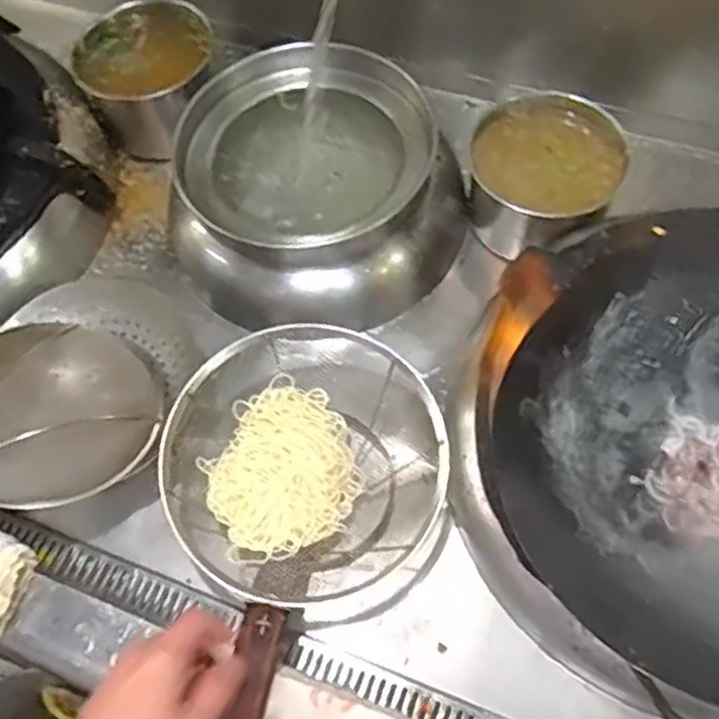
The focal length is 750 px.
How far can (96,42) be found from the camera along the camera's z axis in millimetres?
1009

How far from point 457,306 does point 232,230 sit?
28.5 cm

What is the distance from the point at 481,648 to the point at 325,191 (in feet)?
1.772

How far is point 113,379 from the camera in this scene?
2.741 ft

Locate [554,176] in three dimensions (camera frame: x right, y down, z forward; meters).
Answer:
(0.229, -0.215, 0.882)

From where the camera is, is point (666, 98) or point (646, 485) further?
point (666, 98)

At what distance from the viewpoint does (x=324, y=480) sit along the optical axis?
31.15 inches

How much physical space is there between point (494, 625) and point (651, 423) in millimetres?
263

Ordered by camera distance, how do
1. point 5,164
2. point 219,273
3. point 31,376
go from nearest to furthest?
point 31,376 → point 5,164 → point 219,273

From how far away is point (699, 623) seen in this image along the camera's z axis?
616 millimetres

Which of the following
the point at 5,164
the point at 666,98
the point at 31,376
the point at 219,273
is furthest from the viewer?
the point at 666,98

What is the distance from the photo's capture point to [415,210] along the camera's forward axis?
917mm

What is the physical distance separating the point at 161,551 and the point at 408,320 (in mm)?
391

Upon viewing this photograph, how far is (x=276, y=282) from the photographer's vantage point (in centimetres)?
94.3

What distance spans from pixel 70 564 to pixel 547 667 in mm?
515

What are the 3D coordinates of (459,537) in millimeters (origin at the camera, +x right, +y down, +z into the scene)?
(108, 192, 808)

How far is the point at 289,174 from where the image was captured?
88.2 cm

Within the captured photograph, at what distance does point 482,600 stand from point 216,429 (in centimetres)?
34.9

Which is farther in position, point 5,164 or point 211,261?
point 211,261

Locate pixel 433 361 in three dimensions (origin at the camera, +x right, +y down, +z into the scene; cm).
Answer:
(8.9, 0.2, 90.3)

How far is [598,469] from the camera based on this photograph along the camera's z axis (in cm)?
74.0

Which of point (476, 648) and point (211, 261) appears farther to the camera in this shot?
point (211, 261)

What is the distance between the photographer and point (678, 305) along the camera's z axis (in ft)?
2.517
